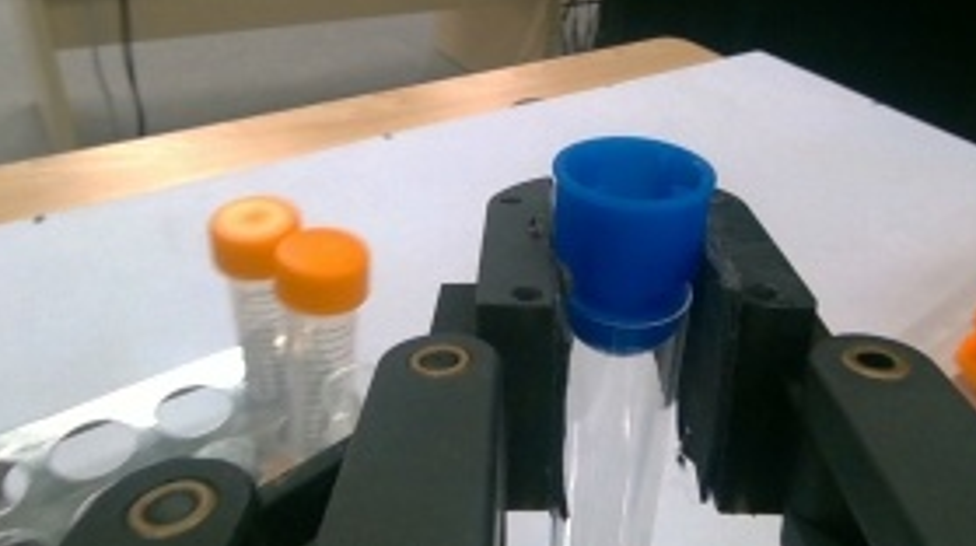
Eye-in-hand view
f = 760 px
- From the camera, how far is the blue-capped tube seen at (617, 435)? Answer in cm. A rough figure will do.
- 10 centimeters.
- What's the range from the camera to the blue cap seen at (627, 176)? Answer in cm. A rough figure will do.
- 10 centimeters.
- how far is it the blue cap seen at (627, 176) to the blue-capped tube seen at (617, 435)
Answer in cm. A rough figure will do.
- 3 centimeters.
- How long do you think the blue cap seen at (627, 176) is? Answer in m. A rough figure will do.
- 0.03 meters.
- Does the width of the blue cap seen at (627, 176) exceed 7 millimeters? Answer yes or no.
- Yes.
